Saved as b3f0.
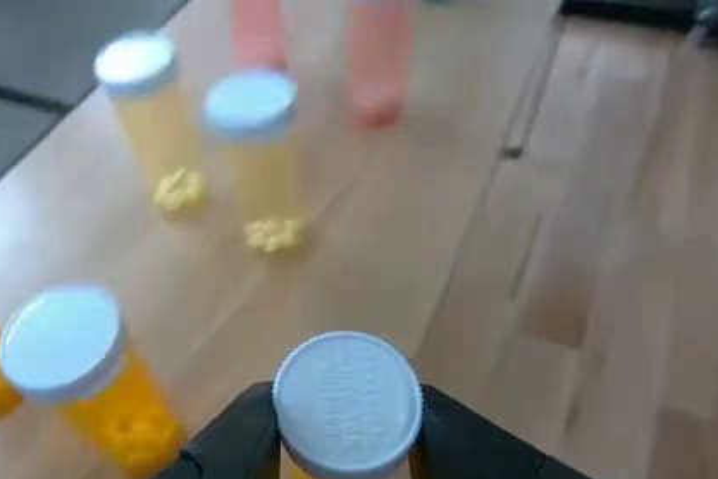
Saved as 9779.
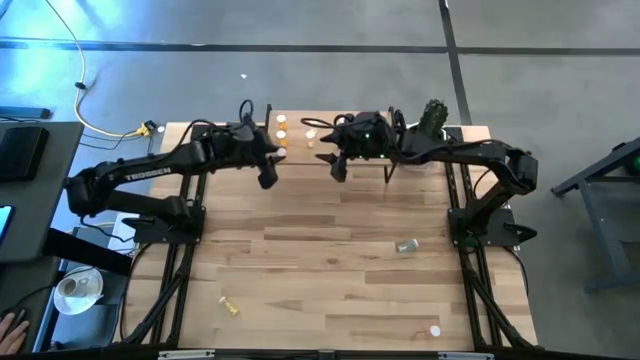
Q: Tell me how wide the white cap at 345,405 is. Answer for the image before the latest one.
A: 2.6 centimeters
